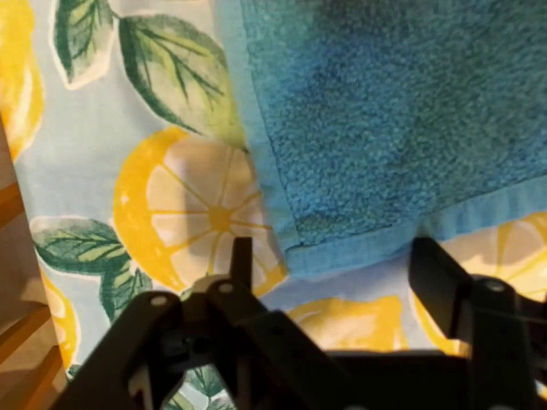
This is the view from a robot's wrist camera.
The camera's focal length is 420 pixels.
**the depth at point [44, 212]? Use a full sentence.**
The distance from the camera to point [44, 212] is 167 millimetres.

**Is point [281, 274] nearer than 400 millimetres to the camera or not?**
Yes.

**What's the z-distance of point [426, 381] from the camera? Use a full sentence.**
The scene depth at point [426, 381] is 89 millimetres.

**How far off is point [444, 131] from whoever took this picture? Use a full sentence.**
The distance from the camera to point [444, 131] is 149 millimetres.

**How far is it from point [44, 212] over to point [444, 131]? Use a full sentence.**
Point [44, 212] and point [444, 131] sit about 157 millimetres from each other.

